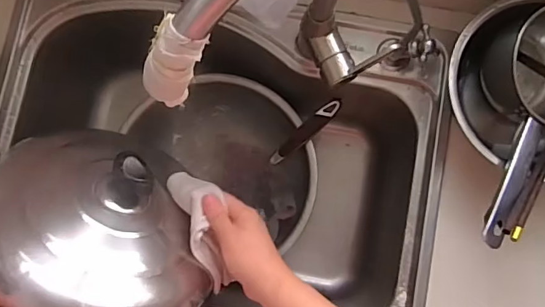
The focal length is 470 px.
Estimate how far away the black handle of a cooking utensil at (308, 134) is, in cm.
72.0
